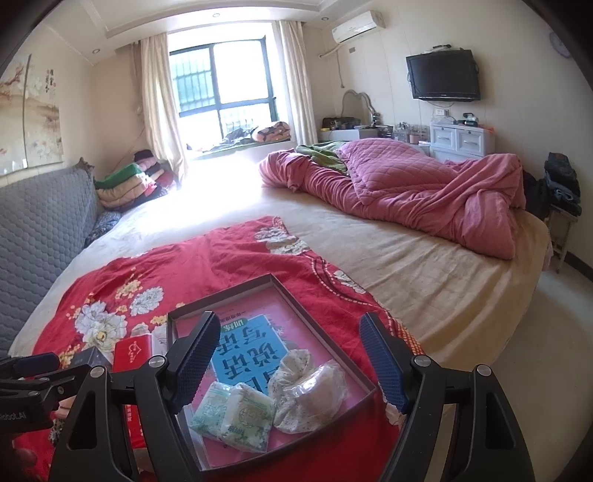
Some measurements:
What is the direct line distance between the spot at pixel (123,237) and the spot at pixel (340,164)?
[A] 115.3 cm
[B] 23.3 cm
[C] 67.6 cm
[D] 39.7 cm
[A] 115.3 cm
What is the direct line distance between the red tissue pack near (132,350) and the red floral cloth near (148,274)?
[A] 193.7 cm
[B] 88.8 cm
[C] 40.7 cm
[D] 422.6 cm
[C] 40.7 cm
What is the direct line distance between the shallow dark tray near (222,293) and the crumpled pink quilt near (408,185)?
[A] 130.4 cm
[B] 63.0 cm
[B] 63.0 cm
